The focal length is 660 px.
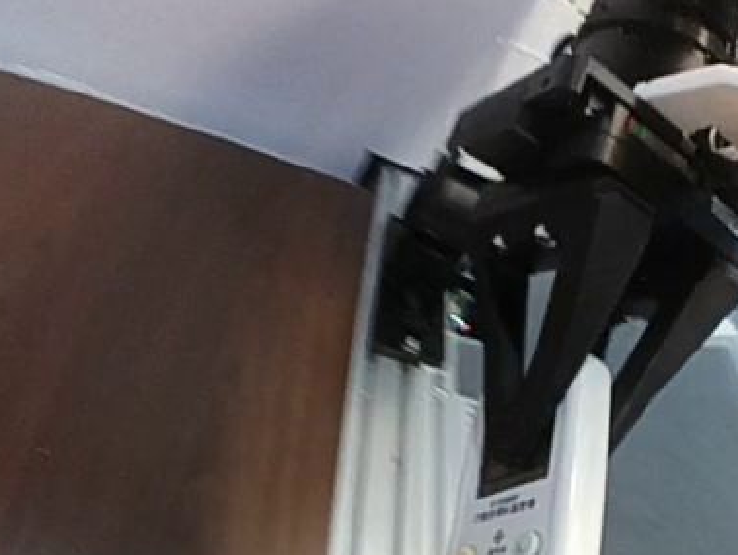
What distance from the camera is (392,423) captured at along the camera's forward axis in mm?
493

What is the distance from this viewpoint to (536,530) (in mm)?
140

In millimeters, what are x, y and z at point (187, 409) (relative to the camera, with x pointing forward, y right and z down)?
(440, -127, 89)

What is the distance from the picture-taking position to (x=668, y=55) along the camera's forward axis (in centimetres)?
18.7

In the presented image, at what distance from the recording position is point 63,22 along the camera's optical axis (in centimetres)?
71.0

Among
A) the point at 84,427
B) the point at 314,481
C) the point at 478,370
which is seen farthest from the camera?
the point at 478,370

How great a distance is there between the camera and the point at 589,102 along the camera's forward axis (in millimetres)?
163

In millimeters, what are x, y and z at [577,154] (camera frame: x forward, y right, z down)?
(161, 53, -32)

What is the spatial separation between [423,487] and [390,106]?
449mm

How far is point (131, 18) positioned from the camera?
702 mm

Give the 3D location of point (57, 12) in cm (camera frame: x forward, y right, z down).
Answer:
(70.2, -38.3, -32.3)

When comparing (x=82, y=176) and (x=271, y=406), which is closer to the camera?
(x=271, y=406)

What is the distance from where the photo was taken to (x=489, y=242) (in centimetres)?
19.8

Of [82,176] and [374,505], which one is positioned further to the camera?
[82,176]

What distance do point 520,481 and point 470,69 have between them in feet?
2.025

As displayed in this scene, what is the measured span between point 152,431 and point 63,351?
3.61 inches

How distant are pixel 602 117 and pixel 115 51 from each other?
71.2cm

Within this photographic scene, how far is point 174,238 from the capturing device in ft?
1.852

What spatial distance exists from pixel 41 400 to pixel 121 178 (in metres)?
0.264

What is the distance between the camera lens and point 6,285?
1.505 ft

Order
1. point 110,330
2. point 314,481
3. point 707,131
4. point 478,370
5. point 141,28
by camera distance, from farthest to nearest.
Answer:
point 141,28 > point 478,370 > point 110,330 > point 314,481 > point 707,131

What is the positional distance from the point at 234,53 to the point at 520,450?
66.3cm
